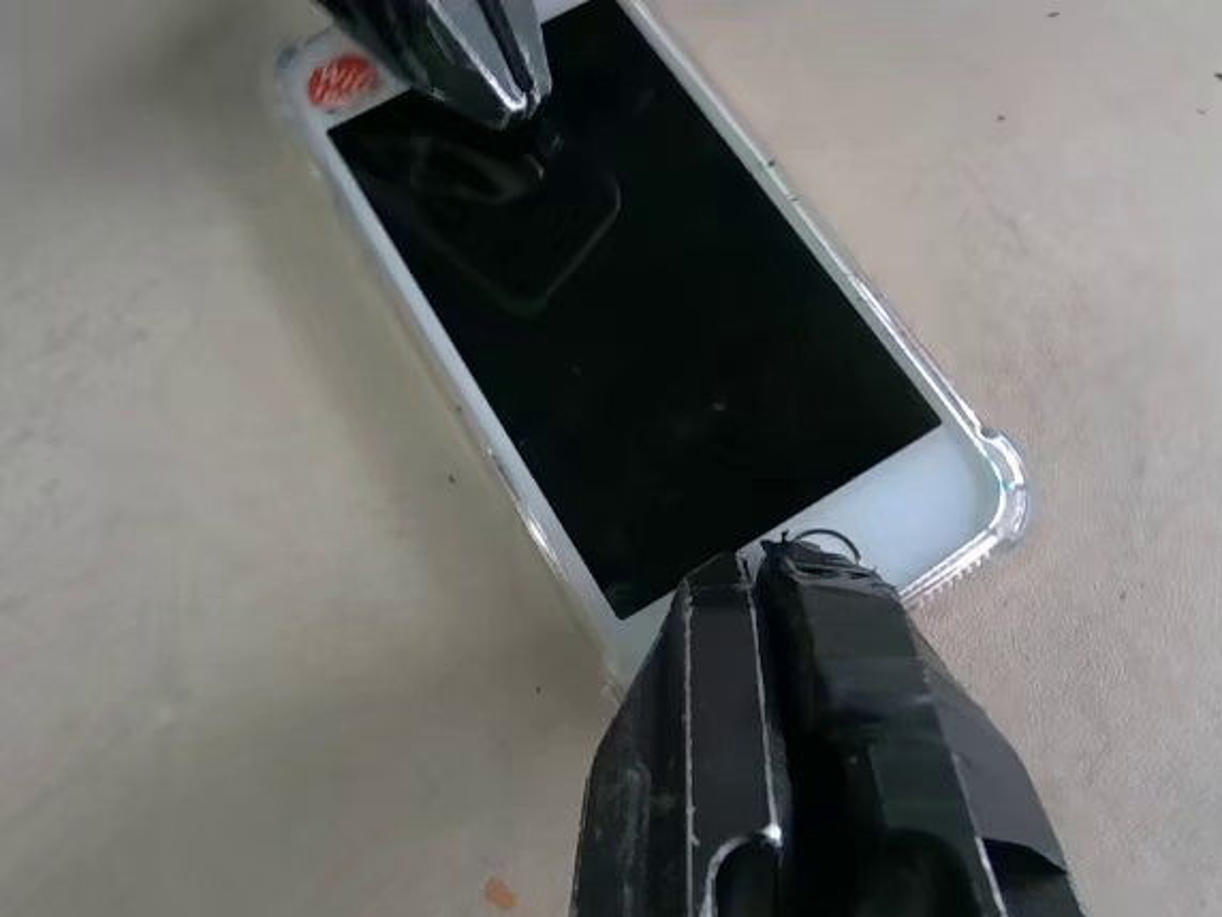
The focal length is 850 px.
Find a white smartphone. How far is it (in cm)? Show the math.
Pixel: (686, 385)
Endpoints: (460, 410), (803, 206)
Size in the image = sqrt((803 - 460)^2 + (410 - 206)^2) = 399 px
True size: about 5.5 cm
Distance from the camera = focal length * true size / size in the image = 850 * 5.5 / 399 = 11.7 cm
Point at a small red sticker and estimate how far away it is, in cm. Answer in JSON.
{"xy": [349, 75], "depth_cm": 12.8}
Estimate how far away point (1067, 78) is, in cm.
12.4
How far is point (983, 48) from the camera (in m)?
0.125
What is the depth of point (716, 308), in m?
0.113
